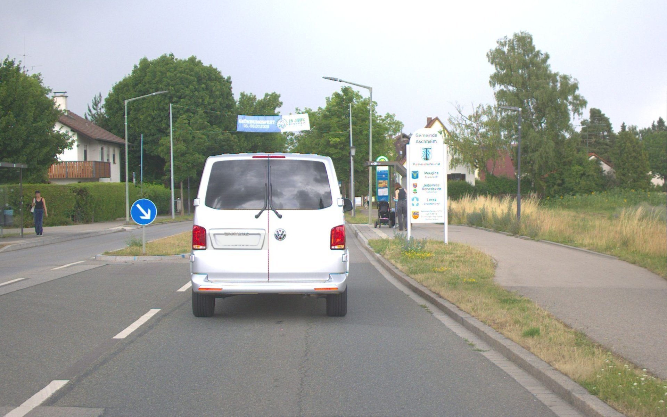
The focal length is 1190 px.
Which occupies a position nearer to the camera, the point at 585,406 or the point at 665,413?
the point at 665,413

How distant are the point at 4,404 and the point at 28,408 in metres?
0.21

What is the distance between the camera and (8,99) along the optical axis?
4208 centimetres

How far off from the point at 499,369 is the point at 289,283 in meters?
3.60

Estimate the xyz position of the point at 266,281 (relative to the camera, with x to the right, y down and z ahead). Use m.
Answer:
(-0.73, 0.86, 13.33)

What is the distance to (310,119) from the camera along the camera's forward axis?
238ft

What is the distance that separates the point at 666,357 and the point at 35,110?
3507 centimetres

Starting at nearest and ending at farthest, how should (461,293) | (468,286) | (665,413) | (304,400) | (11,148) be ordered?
(665,413) → (304,400) → (461,293) → (468,286) → (11,148)

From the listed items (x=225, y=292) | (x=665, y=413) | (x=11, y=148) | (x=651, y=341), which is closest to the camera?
(x=665, y=413)

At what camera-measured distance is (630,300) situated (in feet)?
53.9

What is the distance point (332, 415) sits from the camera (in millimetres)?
8145

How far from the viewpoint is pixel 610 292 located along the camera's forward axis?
17752 millimetres

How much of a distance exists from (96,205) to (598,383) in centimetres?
5317

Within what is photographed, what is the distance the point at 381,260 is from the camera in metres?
26.4

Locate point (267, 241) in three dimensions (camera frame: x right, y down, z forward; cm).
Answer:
(-71, 41, 1323)

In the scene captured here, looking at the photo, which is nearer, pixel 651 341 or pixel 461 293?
pixel 651 341

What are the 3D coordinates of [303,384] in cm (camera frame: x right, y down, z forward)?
(-22, 141, 933)

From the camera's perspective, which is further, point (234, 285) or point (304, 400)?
point (234, 285)

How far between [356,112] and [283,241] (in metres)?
63.8

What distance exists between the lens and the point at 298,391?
29.8 feet

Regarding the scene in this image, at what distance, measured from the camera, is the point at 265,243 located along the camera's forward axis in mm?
13314

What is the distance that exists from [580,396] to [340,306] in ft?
17.2

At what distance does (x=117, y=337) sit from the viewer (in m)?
12.2
